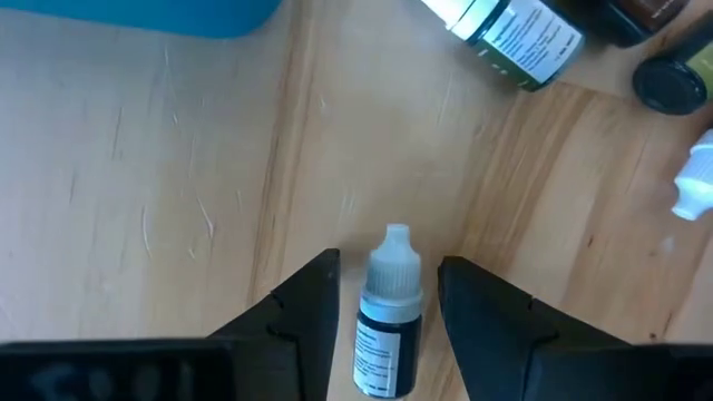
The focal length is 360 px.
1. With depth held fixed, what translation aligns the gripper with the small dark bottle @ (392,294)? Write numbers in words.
Left by one millimetre and down by four millimetres
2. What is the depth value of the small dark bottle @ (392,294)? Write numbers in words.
One hundred two millimetres
